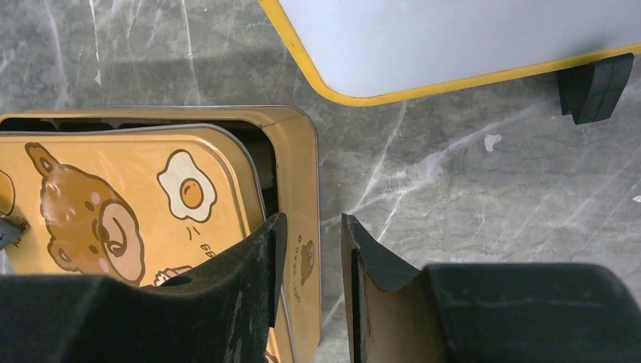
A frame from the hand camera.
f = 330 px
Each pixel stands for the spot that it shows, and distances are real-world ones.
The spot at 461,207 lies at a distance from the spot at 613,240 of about 7.8 cm.
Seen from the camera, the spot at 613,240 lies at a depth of 17.1 cm.
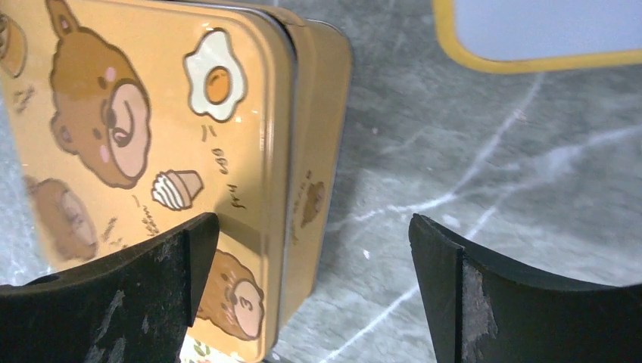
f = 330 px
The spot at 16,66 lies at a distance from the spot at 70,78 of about 4.3 cm.
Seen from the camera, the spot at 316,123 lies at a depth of 15.1 cm.
